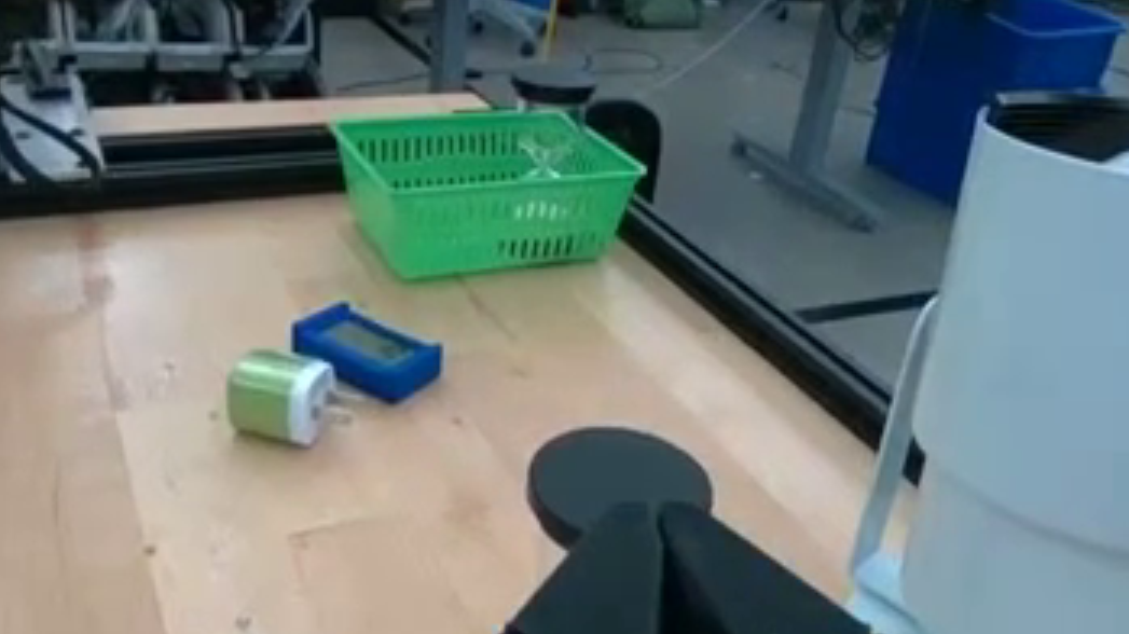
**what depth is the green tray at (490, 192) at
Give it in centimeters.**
It's roughly 54.8 centimeters from the lens.

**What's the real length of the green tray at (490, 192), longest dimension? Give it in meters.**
0.154 meters, roughly.

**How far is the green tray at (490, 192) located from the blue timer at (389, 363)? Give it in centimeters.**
I get 13.1 centimeters.

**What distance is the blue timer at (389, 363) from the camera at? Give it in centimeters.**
The depth is 45.9 centimeters.

